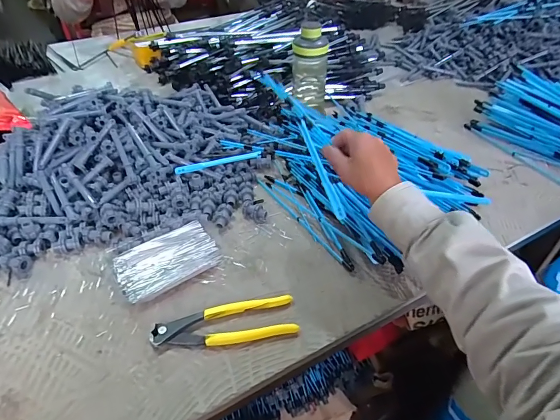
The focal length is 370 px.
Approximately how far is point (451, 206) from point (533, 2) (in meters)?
0.726

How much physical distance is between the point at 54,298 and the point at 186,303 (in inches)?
6.71

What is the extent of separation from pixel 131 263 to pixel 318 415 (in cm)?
66.8

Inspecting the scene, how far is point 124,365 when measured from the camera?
0.405 metres

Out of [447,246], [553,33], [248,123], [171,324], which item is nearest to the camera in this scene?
[447,246]

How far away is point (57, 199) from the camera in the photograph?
546mm

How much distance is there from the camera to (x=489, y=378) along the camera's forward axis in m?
0.328

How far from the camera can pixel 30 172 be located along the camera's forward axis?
0.569m

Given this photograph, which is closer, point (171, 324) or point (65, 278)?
point (171, 324)

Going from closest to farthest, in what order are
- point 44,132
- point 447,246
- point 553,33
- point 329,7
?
point 447,246, point 44,132, point 553,33, point 329,7

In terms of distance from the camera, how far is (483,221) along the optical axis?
1.826ft

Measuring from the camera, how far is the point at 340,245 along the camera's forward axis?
1.694ft

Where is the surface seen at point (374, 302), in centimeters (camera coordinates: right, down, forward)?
(11.7, 11.5, 46.2)

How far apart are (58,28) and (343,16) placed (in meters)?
1.637

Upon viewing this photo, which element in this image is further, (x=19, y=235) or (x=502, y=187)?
(x=502, y=187)

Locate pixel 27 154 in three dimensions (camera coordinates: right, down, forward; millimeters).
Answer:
(-395, -87, 570)

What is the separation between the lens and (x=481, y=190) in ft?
1.957

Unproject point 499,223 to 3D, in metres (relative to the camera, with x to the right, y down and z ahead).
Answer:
(0.326, 0.020, 0.550)

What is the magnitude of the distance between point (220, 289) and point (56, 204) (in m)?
0.286

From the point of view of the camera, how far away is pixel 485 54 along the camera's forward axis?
0.885 m

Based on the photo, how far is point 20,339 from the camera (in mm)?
425

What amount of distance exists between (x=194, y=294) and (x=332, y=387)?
1.892 ft
